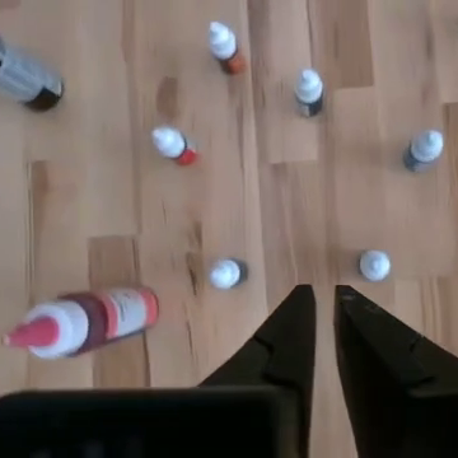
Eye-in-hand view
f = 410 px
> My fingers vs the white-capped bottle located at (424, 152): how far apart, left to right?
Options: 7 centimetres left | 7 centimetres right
7 centimetres right
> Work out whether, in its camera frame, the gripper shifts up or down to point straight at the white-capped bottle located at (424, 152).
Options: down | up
up
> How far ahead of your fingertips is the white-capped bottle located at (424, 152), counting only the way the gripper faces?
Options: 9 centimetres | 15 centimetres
15 centimetres
